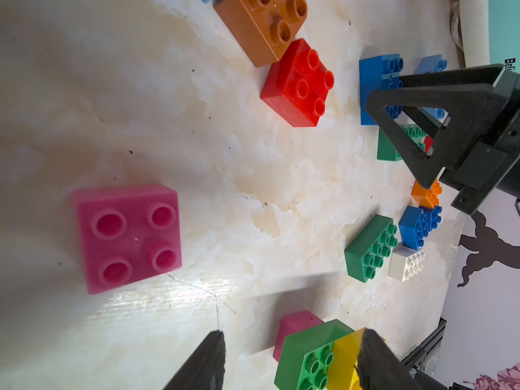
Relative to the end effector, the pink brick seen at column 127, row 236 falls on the left.
